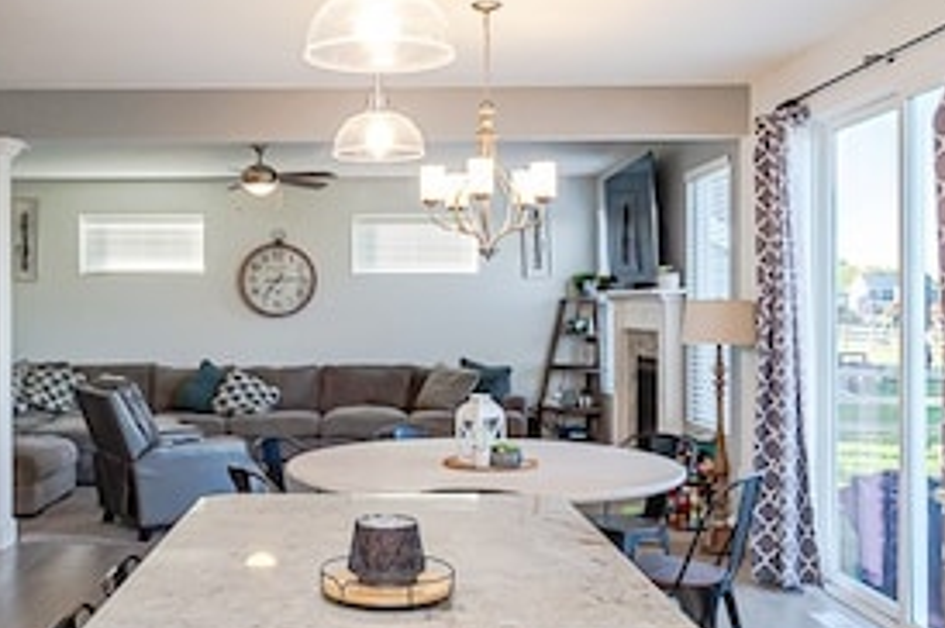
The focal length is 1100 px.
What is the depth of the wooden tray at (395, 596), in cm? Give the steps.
Edge pixels: (319, 585), (454, 583)
Real size ≈ 21.0 cm
Apparent size = √((454 - 319)² + (585 - 583)²) = 135 px
Depth = focal length × real size / apparent size = 1100 × 21.0 / 135 = 171.1 cm
